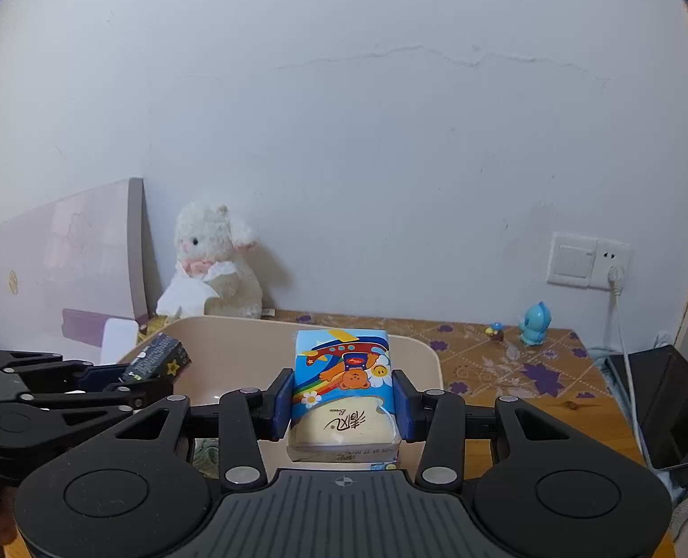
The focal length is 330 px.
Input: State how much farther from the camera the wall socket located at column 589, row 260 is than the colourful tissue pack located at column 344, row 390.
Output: 13.4 inches farther.
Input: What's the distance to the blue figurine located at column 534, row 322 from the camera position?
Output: It's roughly 18.4 inches from the lens.
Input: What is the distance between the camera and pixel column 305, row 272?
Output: It's roughly 23.6 inches from the lens.
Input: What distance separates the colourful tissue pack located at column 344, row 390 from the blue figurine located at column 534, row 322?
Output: Estimated: 18.1 inches.
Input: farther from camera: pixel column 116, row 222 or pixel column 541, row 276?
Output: That would be pixel column 116, row 222.
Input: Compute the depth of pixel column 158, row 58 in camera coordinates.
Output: Close to 19.6 inches.
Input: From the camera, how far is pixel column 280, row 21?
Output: I'd say 17.3 inches.
